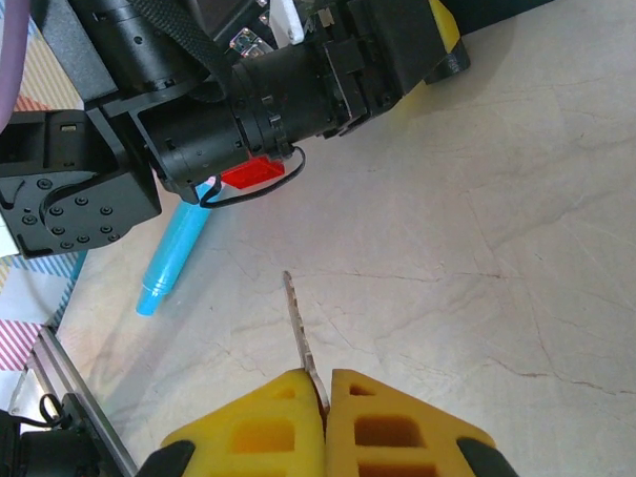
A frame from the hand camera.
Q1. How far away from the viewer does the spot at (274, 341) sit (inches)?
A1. 13.0 in.

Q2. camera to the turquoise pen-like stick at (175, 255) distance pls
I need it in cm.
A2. 43.1 cm.

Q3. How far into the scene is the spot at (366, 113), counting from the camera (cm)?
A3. 22.9 cm.

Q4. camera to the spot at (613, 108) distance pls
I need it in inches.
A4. 8.5 in.

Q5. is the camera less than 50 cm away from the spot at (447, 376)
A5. Yes.

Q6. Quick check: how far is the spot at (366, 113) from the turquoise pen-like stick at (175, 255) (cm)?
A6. 28.2 cm.

